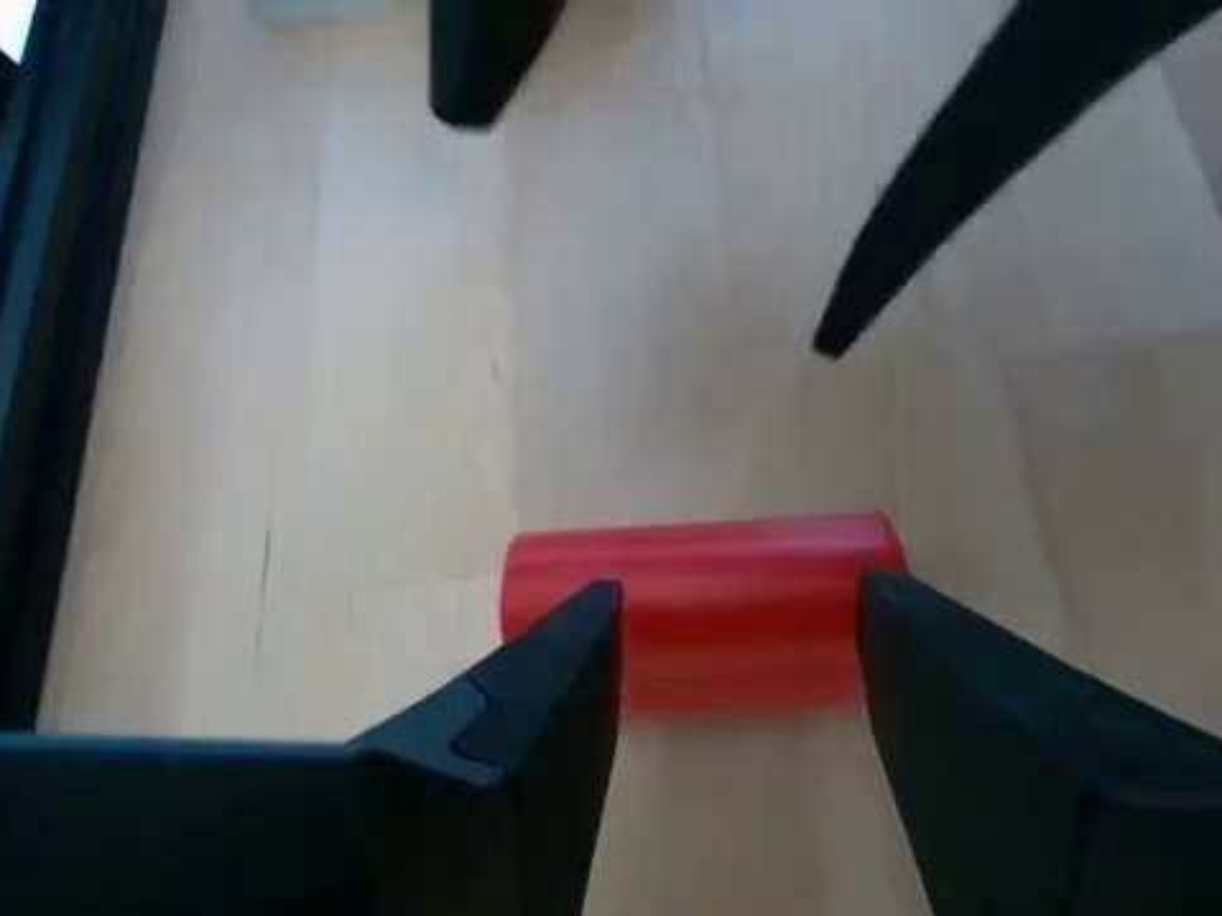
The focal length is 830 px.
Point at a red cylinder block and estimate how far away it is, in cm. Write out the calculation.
Position in the image: (741, 588)
Edges: (699, 523), (709, 709)
Span in the image = sqrt((709 - 699)^2 + (709 - 523)^2) = 186 px
True span ≈ 2.9 cm
Depth = focal length * true span / span in the image = 830 * 2.9 / 186 = 12.9 cm
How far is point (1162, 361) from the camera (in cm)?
15.1
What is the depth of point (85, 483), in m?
0.181
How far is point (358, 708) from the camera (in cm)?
15.3
